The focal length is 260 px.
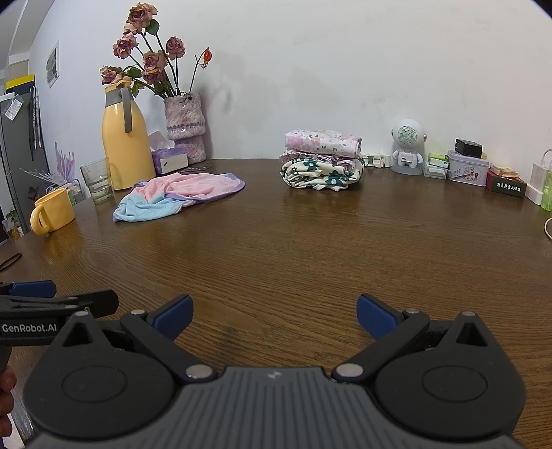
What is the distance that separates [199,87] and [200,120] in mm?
138

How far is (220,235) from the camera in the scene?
0.347 meters

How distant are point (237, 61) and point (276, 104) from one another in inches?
7.92

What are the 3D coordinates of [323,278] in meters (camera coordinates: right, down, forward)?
(0.046, 0.044, 0.247)

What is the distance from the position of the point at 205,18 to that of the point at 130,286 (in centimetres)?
89.0

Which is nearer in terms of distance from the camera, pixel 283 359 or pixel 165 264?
pixel 283 359

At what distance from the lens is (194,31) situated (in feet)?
2.210

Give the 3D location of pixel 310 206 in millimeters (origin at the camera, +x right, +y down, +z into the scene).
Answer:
(56, -45, 407)

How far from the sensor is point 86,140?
1362 mm

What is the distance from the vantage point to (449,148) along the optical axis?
0.522 meters

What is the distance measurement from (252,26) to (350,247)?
731mm

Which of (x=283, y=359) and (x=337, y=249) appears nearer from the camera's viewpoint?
(x=283, y=359)

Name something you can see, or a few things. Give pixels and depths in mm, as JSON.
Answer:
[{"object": "folded floral clothes", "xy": [322, 159], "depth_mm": 447}, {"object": "vase", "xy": [184, 125], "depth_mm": 745}]

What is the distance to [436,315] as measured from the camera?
183 millimetres

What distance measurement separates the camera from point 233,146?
2.705ft

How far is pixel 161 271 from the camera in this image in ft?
0.907

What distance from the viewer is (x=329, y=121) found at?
0.648 metres

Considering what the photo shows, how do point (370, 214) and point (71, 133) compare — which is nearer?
point (370, 214)
